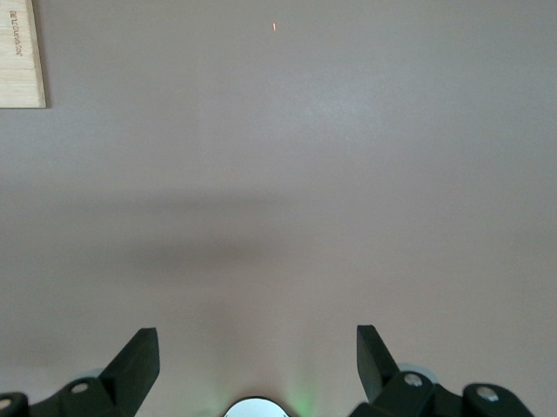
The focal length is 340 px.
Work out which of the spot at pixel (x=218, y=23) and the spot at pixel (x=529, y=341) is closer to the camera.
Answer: The spot at pixel (x=218, y=23) is nearer.
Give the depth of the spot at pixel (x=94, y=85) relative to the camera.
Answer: It's about 59.9 centimeters away.
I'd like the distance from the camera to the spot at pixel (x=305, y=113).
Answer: That's 60.5 centimeters.
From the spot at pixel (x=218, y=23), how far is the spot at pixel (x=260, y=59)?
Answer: Best guess: 9.4 centimeters.
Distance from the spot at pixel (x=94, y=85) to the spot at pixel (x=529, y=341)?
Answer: Looks like 98.5 centimeters.
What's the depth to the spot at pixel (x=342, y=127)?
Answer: The spot at pixel (x=342, y=127) sits about 60.9 centimeters away.
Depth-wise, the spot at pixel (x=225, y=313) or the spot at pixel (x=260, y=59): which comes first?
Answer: The nearer one is the spot at pixel (x=260, y=59).
